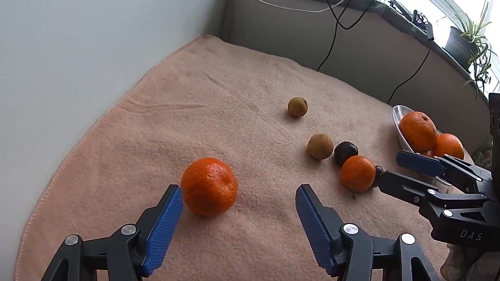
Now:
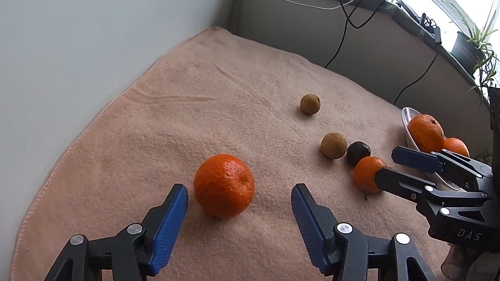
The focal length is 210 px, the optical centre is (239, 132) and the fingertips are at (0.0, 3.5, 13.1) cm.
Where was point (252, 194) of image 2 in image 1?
[235, 194]
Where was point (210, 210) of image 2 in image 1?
[195, 209]
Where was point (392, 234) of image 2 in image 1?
[392, 234]
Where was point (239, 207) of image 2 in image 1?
[222, 206]
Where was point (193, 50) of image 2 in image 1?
[184, 59]
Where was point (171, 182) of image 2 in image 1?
[163, 184]
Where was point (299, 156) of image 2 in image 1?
[285, 158]
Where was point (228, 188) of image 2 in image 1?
[210, 188]
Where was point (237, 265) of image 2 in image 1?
[222, 261]
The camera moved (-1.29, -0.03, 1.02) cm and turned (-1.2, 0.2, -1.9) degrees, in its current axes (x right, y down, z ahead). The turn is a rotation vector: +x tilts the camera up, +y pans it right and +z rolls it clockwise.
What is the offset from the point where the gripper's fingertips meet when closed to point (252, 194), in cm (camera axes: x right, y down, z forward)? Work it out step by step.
Match in image 1: (235, 194)
Lens distortion: small
Without the rotation = (235, 194) rotated by (1.2, -0.2, 1.9) degrees = (232, 189)
Shift in x = 232 − 252 = -20 px
Pixels from centre = 232 − 239 = -7 px
Depth = (focal length × move right − pixels from centre × move ahead) / shift = (210 × (-1.29) − (-7) × 1.02) / (-20) = (-270.9 − (-7.14)) / (-20) = -263.76 / (-20) = 13.2 cm
Right of the camera = (x − centre x) × depth / focal length = (252 − 239) × 13.2 / 210 = 0.8 cm
Down from the camera = (y − centre y) × depth / focal length = (194 − 132) × 13.2 / 210 = 3.9 cm
Offset = (right, down, depth) − fingertips = (0.8, 3.9, 13.2) − (0.0, 3.5, 13.1) = (0.8, 0.4, 0.1) cm
Between the fingers? yes
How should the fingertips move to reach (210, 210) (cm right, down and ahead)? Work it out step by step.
Match in image 1: (195, 209)
Lens distortion: small
Without the rotation = (195, 209) rotated by (1.2, -0.2, 1.9) degrees = (192, 203)
Shift in x = 192 − 210 = -18 px
Pixels from centre = 192 − 239 = -47 px
Depth = (focal length × move right − pixels from centre × move ahead) / shift = (210 × (-1.29) − (-47) × 1.02) / (-18) = (-270.9 − (-47.94)) / (-18) = -222.96 / (-18) = 12.4 cm
Right of the camera ≈ -1.8 cm
Down from the camera ≈ 4.8 cm
Offset = (right, down, depth) − fingertips = (-1.8, 4.8, 12.4) − (0.0, 3.5, 13.1) = (-1.8, 1.3, -0.7) cm
Between the fingers? maybe
